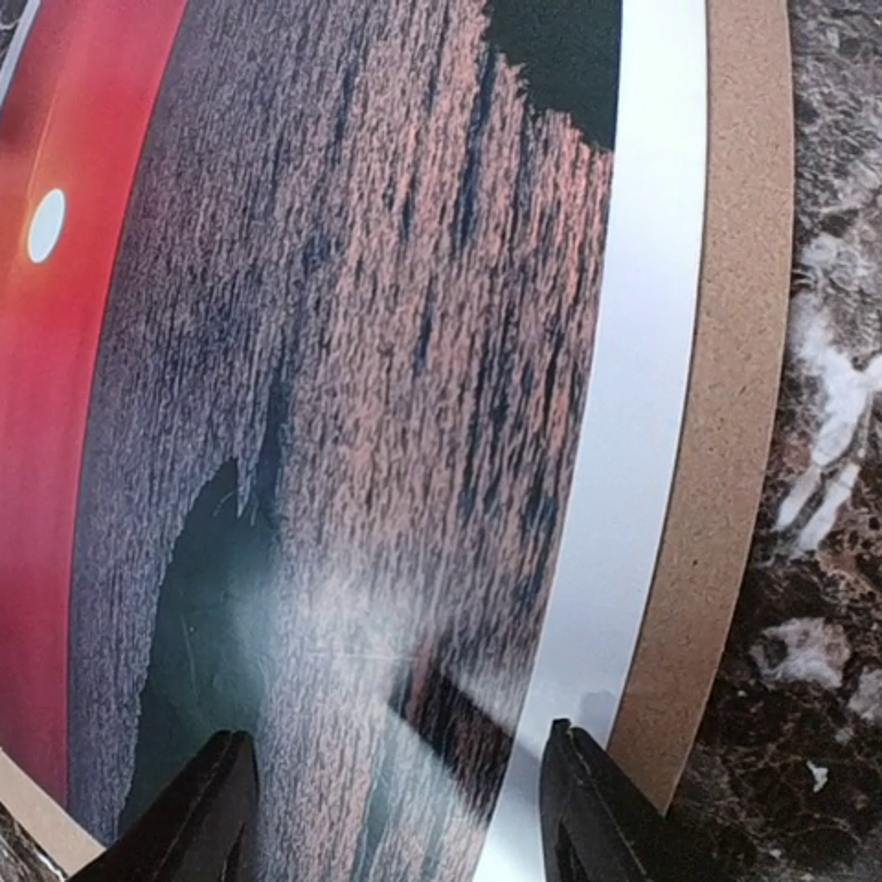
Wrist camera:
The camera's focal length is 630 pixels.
If I wanted my jaws lined up with the brown backing board at (750, 87), how far would I slide sideways? [centimetres]
Around 6.0 centimetres to the right.

How far is the brown backing board at (750, 87) in front of your fingers, counting only the direction they point? [centimetres]
4.0 centimetres more.

Camera frame question: should the TCP go up or down to point at the brown backing board at (750, 87)?
Needs to go up.

